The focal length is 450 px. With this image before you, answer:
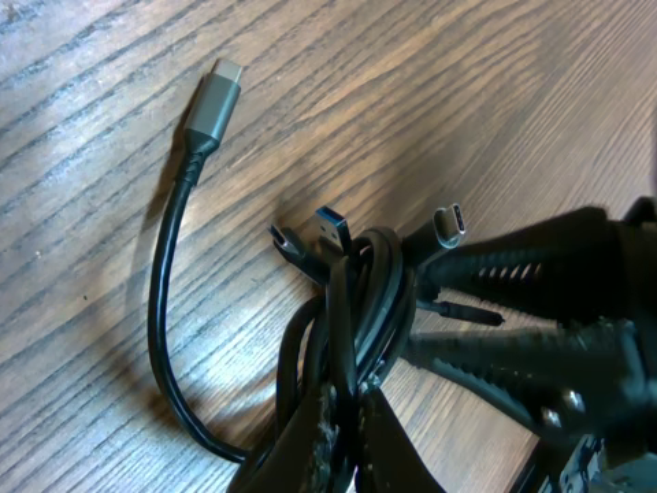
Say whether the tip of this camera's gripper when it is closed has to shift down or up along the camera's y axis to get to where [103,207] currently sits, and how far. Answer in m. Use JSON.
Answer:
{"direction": "up", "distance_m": 0.045}

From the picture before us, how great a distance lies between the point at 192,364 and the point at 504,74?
216mm

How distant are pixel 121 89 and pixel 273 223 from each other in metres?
0.066

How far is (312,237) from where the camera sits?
0.182m

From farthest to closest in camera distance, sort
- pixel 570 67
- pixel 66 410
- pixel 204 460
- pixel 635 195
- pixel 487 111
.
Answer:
pixel 635 195
pixel 570 67
pixel 487 111
pixel 204 460
pixel 66 410

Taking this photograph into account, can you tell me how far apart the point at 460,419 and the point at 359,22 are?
0.248 metres

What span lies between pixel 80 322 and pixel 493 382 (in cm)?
14.2

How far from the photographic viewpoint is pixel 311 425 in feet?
0.236

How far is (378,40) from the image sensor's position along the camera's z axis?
0.597ft

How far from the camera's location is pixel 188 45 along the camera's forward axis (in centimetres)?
13.7

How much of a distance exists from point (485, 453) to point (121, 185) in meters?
0.316

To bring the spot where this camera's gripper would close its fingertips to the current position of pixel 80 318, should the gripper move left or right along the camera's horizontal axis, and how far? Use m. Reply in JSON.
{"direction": "left", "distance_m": 0.078}

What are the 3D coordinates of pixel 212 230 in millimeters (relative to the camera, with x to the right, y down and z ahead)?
(-39, -5, 155)

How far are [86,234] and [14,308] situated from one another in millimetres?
27

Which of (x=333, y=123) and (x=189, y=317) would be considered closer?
(x=189, y=317)

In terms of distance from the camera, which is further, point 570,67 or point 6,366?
point 570,67

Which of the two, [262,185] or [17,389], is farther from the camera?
[262,185]

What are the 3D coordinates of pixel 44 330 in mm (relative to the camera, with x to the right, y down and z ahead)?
(-81, 24, 130)

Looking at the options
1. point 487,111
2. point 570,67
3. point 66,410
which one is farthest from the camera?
point 570,67

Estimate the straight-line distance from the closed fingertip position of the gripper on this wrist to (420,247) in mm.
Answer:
59

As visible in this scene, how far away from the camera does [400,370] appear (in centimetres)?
23.9

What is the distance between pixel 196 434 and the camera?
16.1 cm

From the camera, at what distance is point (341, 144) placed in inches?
7.16

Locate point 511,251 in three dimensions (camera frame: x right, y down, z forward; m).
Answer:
(0.074, 0.002, 0.175)

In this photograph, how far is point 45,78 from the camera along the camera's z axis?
0.387 feet

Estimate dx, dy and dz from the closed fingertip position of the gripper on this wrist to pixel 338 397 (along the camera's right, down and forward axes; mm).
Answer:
(-2, -4, -9)

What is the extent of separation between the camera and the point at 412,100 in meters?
0.202
